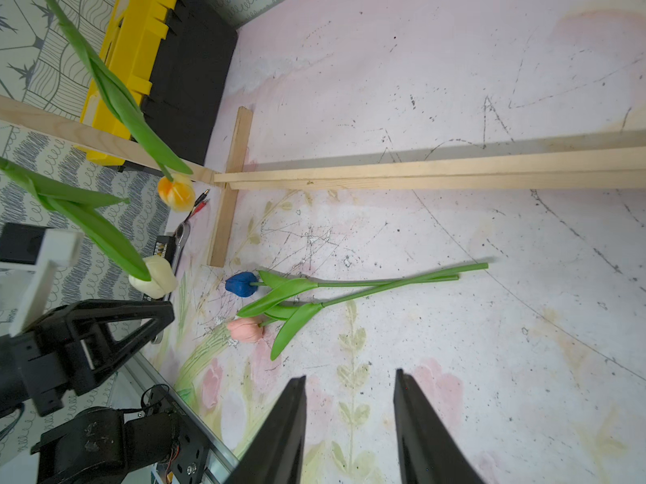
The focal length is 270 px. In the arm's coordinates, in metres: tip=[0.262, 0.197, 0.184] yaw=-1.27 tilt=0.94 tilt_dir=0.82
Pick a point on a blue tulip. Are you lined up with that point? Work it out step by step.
Blue tulip: at (239, 286)
Spot straight below the gripper: (461, 356)
Offset right in the image ≈ -0.278 m
Offset up in the image ≈ 0.073 m
Image right, in the arm's axes = (cos(yaw), sin(yaw)) = (cos(-1.27), sin(-1.27)) = (0.296, -0.955)
Image up, in the arm's axes = (-sin(yaw), cos(yaw)) = (0.955, 0.296)
Move = offset right * image right + offset up * image up = -0.278 * (0.296, -0.955) + 0.073 * (0.955, 0.296) = (-0.013, 0.287) m
Target = tip + move = (0.262, 0.197) + (-0.013, 0.287) = (0.249, 0.484) m
Distance to move = sqrt((-0.013)^2 + 0.287^2) = 0.287 m
Lined up (within 0.02 m)? 0.287 >= 0.02, so no
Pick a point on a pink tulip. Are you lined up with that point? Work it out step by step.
Pink tulip: at (244, 328)
Spot straight below the gripper: (461, 356)
Offset right in the image ≈ -0.261 m
Offset up in the image ≈ 0.020 m
Image right, in the arm's axes = (cos(yaw), sin(yaw)) = (cos(-1.27), sin(-1.27)) = (0.296, -0.955)
Image up, in the arm's axes = (-sin(yaw), cos(yaw)) = (0.955, 0.296)
Move = offset right * image right + offset up * image up = -0.261 * (0.296, -0.955) + 0.020 * (0.955, 0.296) = (-0.058, 0.255) m
Target = tip + move = (0.262, 0.197) + (-0.058, 0.255) = (0.204, 0.452) m
Distance to move = sqrt((-0.058)^2 + 0.255^2) = 0.262 m
Lined up (within 0.02 m)? 0.262 >= 0.02, so no
